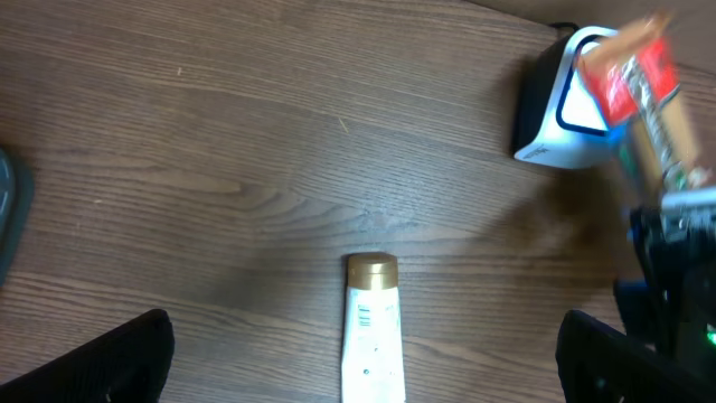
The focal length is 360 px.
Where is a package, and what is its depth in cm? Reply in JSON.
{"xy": [628, 68], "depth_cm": 26.6}
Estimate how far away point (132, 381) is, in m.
0.083
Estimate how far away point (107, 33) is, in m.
0.357
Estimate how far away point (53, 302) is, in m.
0.340
